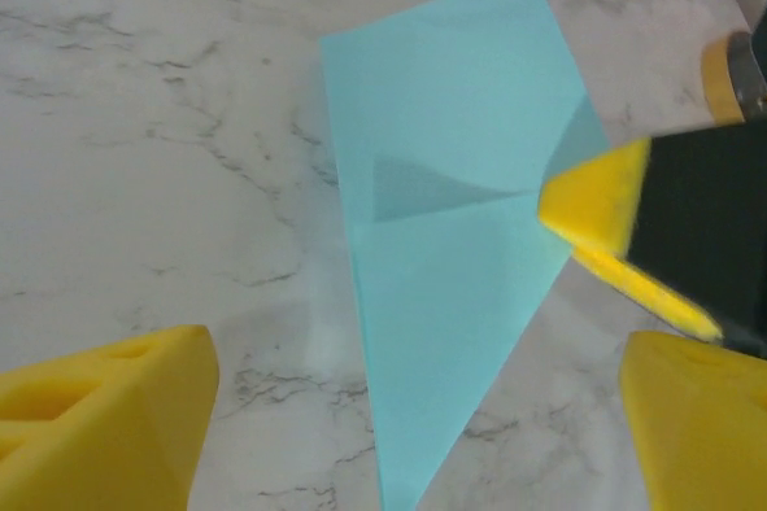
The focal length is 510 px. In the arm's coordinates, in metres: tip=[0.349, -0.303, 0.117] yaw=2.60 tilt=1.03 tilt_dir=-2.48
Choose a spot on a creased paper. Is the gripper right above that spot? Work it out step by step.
Creased paper: at (440, 149)
Where the gripper would land: (264, 381)
Error right in the image ~ 0.037 m
Error up in the image ~ 0.078 m
Image right, in the arm's axes = (cos(yaw), sin(yaw)) = (cos(2.60), sin(2.60)) = (-0.857, 0.516)
Image up, in the arm's axes = (-sin(yaw), cos(yaw)) = (-0.516, -0.857)
Move = error right * image right + error up * image up = 0.037 * (-0.857, 0.516) + 0.078 * (-0.516, -0.857) = (-0.072, -0.048) m
Target = tip + move = (0.349, -0.303) + (-0.072, -0.048) = (0.277, -0.351) m
Distance to move = sqrt((-0.072)**2 + (-0.048)**2) = 0.087 m
Lined up (within 0.02 m)? 0.087 >= 0.02, so no
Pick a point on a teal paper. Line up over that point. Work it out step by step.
Teal paper: at (440, 212)
Where the gripper would land: (264, 381)
Error right in the image ~ 0.037 m
Error up in the image ~ 0.054 m
Image right, in the arm's axes = (cos(yaw), sin(yaw)) = (cos(2.60), sin(2.60)) = (-0.857, 0.516)
Image up, in the arm's axes = (-sin(yaw), cos(yaw)) = (-0.516, -0.857)
Move = error right * image right + error up * image up = 0.037 * (-0.857, 0.516) + 0.054 * (-0.516, -0.857) = (-0.060, -0.027) m
Target = tip + move = (0.349, -0.303) + (-0.060, -0.027) = (0.289, -0.330) m
Distance to move = sqrt((-0.060)**2 + (-0.027)**2) = 0.066 m
Lined up before the move (within 0.02 m)? 0.066 >= 0.02, so no
